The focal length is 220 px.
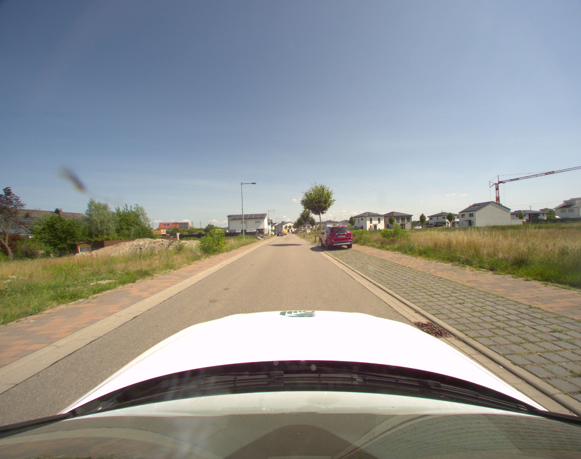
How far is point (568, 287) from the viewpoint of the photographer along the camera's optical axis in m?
4.52

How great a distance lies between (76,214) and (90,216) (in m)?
18.7

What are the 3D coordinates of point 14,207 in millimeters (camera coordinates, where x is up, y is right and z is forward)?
(2469, -34222, 26560)

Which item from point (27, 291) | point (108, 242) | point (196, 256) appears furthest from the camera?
point (108, 242)

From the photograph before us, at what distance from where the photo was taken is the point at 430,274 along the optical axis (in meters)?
6.40

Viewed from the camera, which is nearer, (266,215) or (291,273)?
(291,273)

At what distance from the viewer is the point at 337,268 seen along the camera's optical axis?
8.44 metres

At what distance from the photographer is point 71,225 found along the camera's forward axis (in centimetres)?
3162

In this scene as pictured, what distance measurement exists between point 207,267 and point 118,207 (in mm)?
51865

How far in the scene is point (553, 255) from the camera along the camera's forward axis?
628cm

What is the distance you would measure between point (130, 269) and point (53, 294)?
3.27m

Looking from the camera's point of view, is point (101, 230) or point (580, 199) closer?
point (101, 230)

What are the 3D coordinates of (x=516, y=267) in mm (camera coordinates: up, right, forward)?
(-1069, 6119, 5984)

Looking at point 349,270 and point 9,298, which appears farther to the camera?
point 349,270

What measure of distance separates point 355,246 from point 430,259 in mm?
7372

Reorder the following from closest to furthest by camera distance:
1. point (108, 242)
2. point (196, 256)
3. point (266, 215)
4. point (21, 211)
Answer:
point (196, 256), point (21, 211), point (108, 242), point (266, 215)

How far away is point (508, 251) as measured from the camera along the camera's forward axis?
253 inches

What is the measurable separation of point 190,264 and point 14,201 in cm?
3470

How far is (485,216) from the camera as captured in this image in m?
78.0

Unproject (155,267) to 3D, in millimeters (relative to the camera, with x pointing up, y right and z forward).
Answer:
(-1548, -5538, 8677)

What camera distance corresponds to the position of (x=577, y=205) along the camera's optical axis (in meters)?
76.3

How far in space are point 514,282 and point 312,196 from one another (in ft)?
53.6

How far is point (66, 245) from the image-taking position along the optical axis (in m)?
32.0
